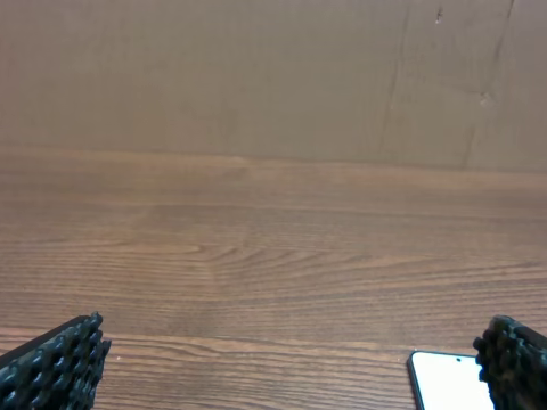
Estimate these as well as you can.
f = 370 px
point x=119, y=388 observed depth (millimeters): 260
point x=403, y=357 camera range (millimeters): 289
point x=135, y=75 depth from viewpoint (millimeters): 573
depth at point x=388, y=138 (millimeters): 606
viewer distance to point x=433, y=354 (millimeters): 291
